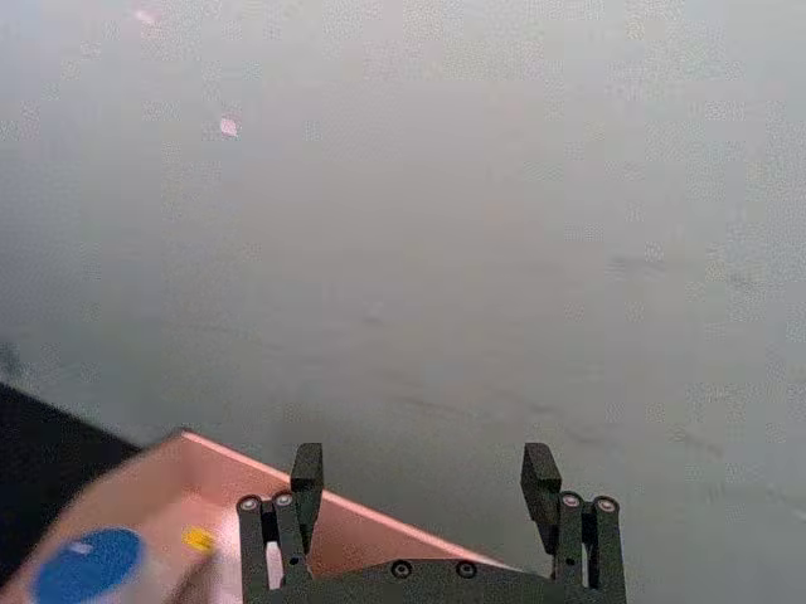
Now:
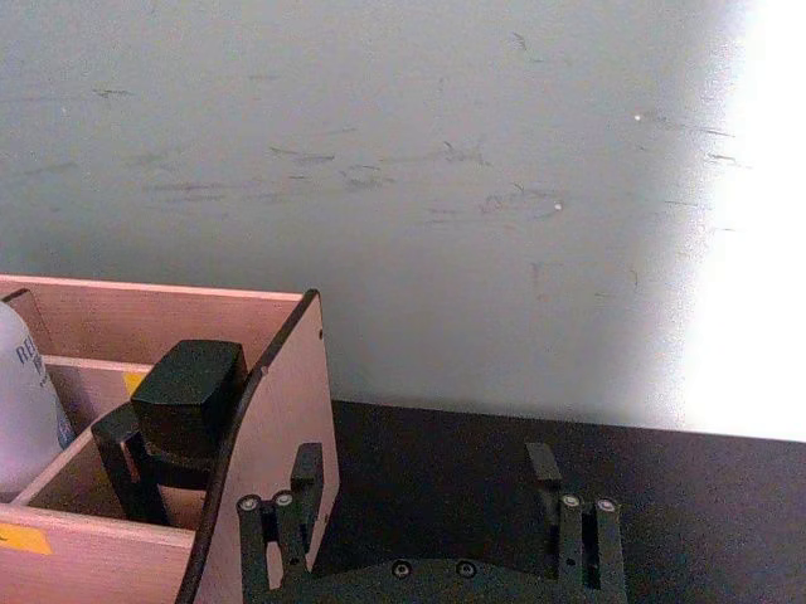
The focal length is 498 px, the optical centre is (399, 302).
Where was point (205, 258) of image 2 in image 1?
[418, 459]
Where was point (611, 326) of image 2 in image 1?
out of view
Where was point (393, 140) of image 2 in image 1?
[621, 412]
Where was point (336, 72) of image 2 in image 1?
[575, 347]
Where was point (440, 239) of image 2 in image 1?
[654, 508]
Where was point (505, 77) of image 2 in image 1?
[754, 386]
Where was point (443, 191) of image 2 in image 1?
[666, 468]
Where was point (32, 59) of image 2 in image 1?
[322, 288]
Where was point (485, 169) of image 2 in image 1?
[717, 460]
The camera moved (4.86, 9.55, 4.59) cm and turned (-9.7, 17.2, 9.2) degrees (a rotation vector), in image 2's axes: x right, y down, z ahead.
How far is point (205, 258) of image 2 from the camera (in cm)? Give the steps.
Same point in image 1: (418, 459)
Lens distortion: small
Corrected for the turn = (418, 459) rotated by (9.7, -17.2, -9.2) degrees = (286, 380)
Parallax in y = 380 - 258 = 122 px
Pixels from centre = 380 - 302 = 78 px
Depth = (focal length * move down - pixels from centre * move ahead) / parallax = (498 * 9.55 - 78 * 4.59) / 122 = (4755.9 - 358.02) / 122 = 4397.88 / 122 = 36.0 cm
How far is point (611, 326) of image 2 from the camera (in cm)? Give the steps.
Same point in image 1: out of view, so can't triangulate
Estimated depth ≈ 33.2 cm
